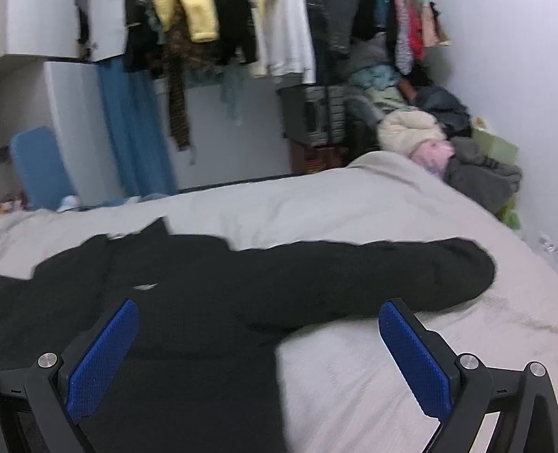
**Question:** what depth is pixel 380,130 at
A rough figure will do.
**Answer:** 168 cm

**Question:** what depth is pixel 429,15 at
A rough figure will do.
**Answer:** 113 cm

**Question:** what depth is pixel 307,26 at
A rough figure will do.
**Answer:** 107 cm

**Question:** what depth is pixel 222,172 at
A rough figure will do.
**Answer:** 241 cm

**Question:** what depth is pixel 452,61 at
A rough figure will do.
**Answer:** 145 cm

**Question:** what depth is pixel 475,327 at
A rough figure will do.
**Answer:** 35 cm

